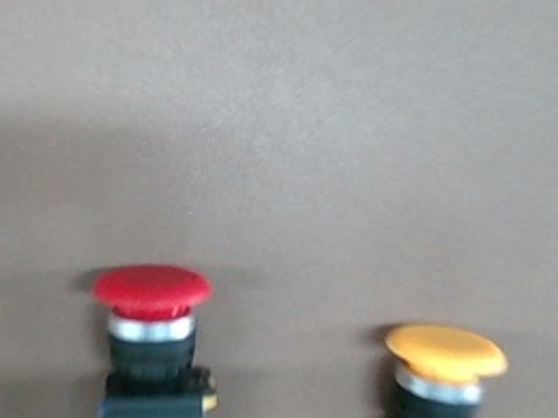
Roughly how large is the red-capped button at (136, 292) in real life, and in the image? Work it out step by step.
Real size ≈ 3.8 cm
Edge pixels: (93, 292), (211, 292)
Size in the image = 211 - 93 = 118 px
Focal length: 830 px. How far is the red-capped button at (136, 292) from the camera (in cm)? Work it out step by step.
Distance = focal length * real size / size in the image = 830 * 3.8 / 118 = 26.7 cm
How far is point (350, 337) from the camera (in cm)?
30.1
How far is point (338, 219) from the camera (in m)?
0.292
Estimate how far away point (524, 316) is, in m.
0.305
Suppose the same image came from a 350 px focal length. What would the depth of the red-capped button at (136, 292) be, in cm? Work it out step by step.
Distance = focal length * real size / size in the image = 350 * 3.8 / 118 = 11.3 cm
